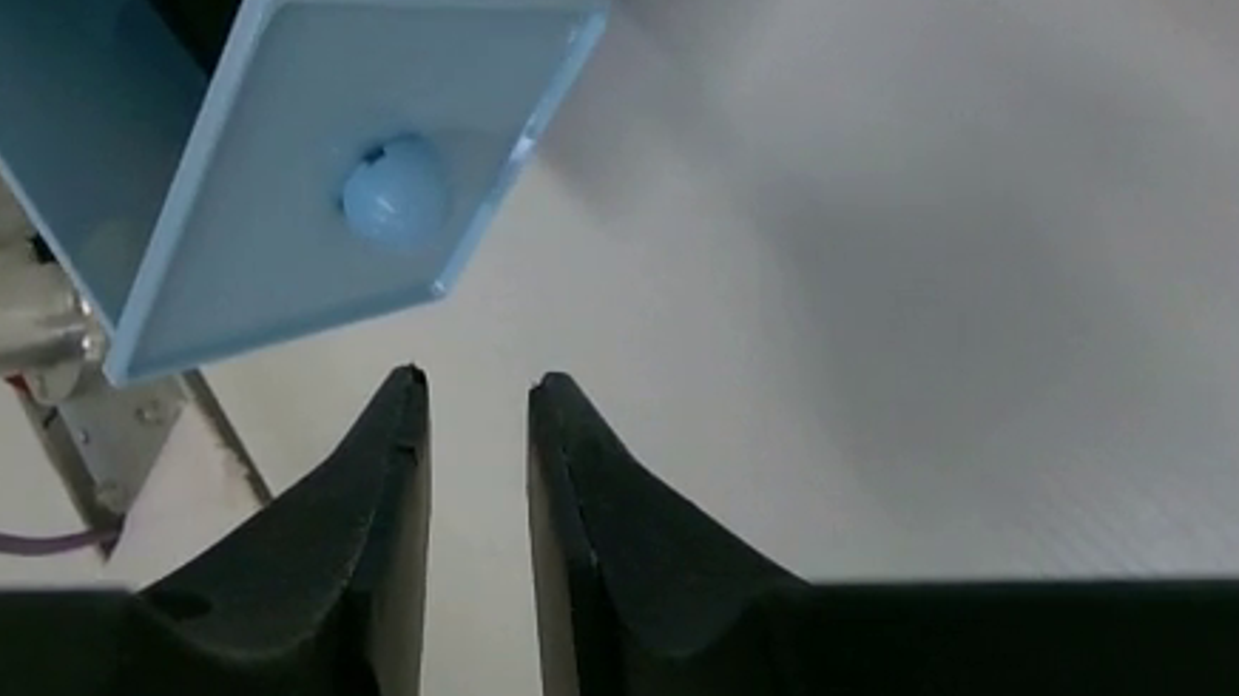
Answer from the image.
For a two-finger grasp, how wide is the round knob near (396, 200)? Tell me briefly.
Answer:
Approximately 18 mm.
From this vantage point, how far off is the blue drawer near (305, 186)? Answer in a sentence.
Answer:
It's 178 mm away.
Find the depth of the round knob near (396, 200). Answer in a sentence.
Answer:
I'd estimate 184 mm.
